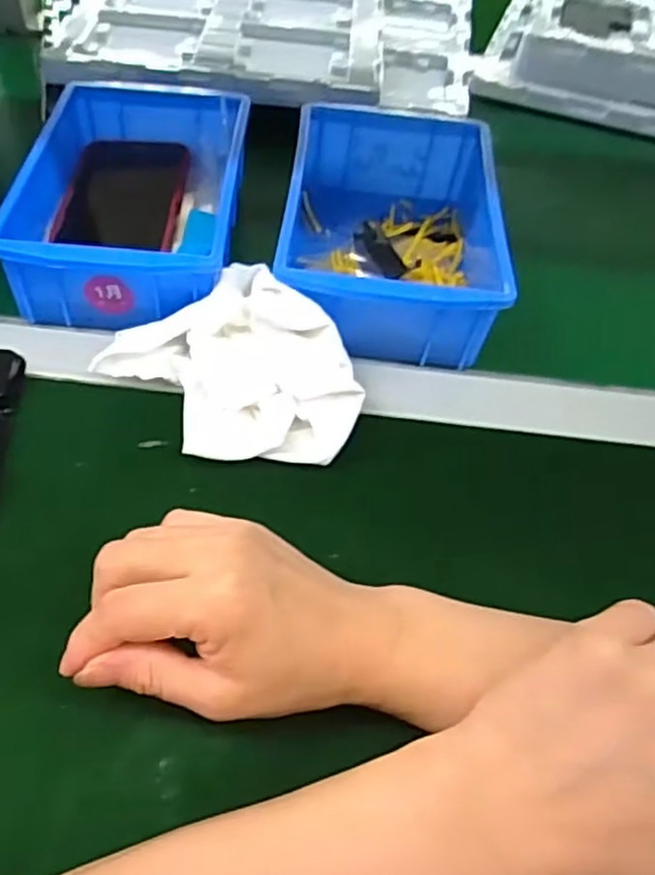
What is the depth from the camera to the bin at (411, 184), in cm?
46.6
